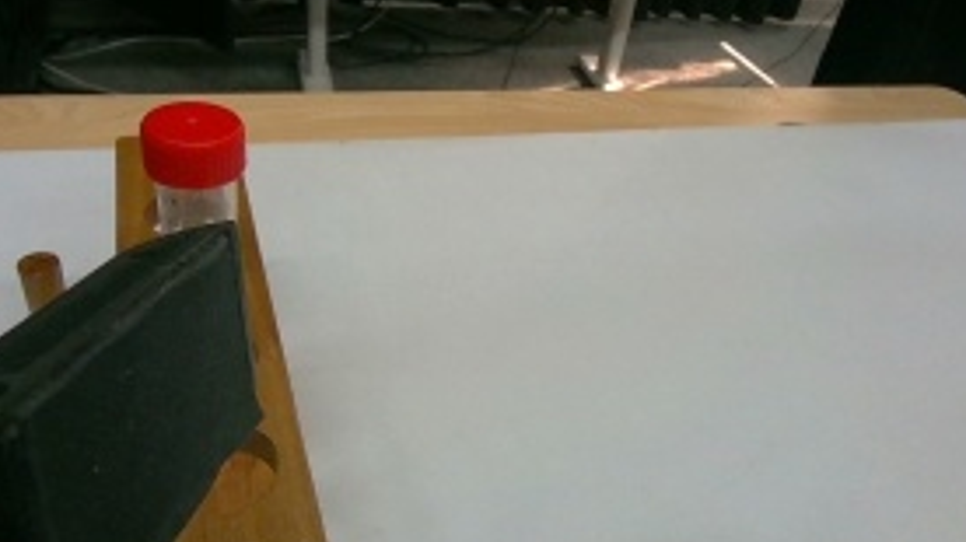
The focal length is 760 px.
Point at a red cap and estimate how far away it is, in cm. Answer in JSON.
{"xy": [190, 127], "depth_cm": 16.1}
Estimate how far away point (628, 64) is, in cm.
217.8
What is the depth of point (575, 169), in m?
0.438
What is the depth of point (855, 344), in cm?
35.5
